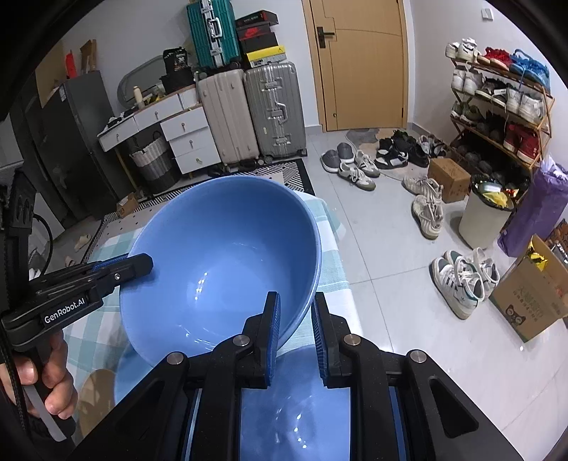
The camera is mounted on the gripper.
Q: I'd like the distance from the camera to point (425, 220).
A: 0.97 m.
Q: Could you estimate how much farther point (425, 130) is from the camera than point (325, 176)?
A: 0.33 m.
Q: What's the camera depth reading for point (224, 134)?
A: 1.46 m.
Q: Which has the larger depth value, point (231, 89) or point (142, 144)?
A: Point (142, 144).
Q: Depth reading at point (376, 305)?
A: 0.81 m.
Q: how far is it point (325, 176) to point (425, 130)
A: 1.45 m.
